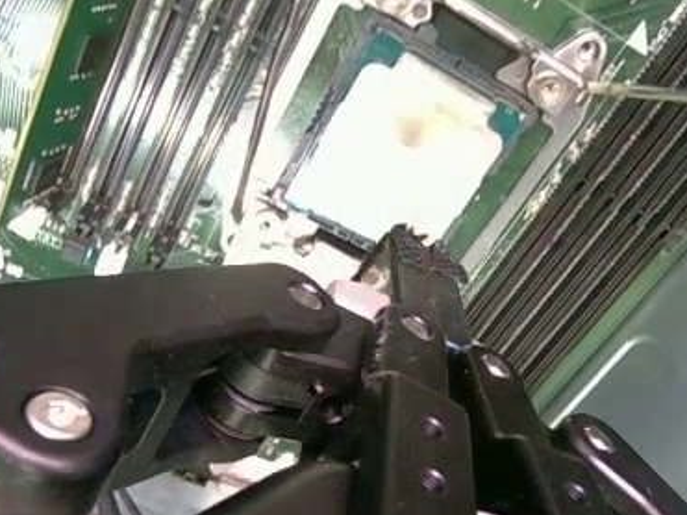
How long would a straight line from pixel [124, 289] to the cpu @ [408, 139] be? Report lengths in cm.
11.7 cm
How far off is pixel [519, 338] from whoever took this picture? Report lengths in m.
0.230 m
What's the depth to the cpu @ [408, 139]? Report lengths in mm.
195 mm
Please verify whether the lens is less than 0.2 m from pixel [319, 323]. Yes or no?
yes
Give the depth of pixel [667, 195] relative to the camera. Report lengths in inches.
8.2 in
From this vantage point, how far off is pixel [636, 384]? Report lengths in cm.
21.5 cm
